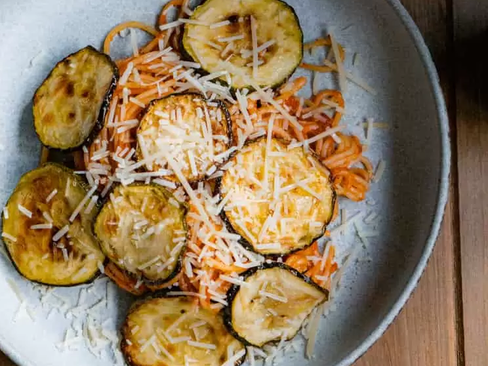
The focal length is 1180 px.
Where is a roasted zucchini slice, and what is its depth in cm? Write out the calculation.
Position in the image: (52, 227)
Endpoints: (39, 168), (64, 284)
Size in pixels = √((64 - 39)² + (284 - 168)²) = 119 px
True size ≈ 5.5 cm
Depth = focal length × true size / size in pixels = 1180 × 5.5 / 119 = 54.5 cm
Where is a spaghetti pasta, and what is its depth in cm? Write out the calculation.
Position in the image: (248, 123)
Endpoints: (107, 39), (336, 265)
Size in pixels = √((336 - 107)² + (265 - 39)²) = 322 px
True size ≈ 15.0 cm
Depth = focal length × true size / size in pixels = 1180 × 15.0 / 322 = 55.0 cm
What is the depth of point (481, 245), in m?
0.571
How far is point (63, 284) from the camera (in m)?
0.547
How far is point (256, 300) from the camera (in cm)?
53.7
